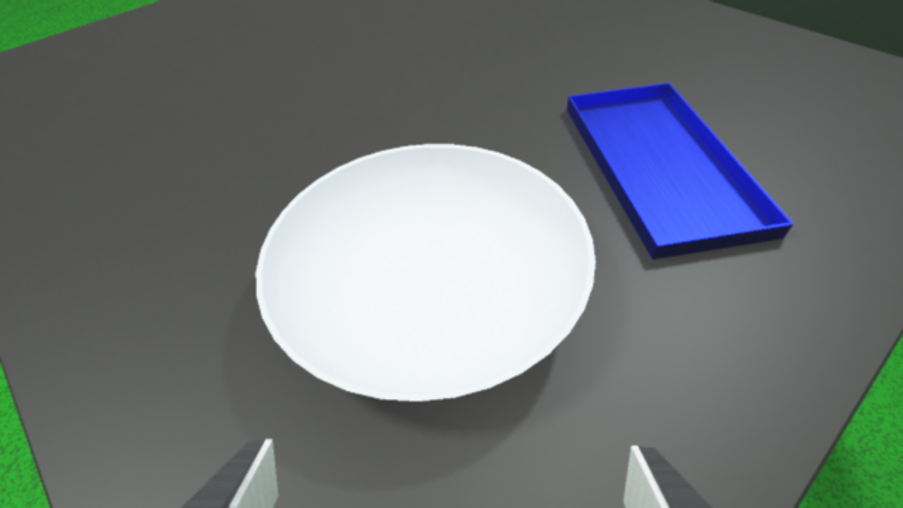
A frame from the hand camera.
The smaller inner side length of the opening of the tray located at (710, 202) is 8.6 centimeters.
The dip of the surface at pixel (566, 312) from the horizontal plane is 52°.
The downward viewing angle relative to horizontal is 48°.
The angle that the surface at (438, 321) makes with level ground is 0°.
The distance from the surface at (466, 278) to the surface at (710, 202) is 18.1 centimeters.
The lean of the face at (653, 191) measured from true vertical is 90°.
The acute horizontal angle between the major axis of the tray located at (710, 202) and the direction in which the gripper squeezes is 80°.
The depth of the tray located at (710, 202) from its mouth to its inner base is 1.2 centimeters.
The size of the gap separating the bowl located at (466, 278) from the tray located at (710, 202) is 5.2 centimeters.
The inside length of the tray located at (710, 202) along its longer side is 17.0 centimeters.
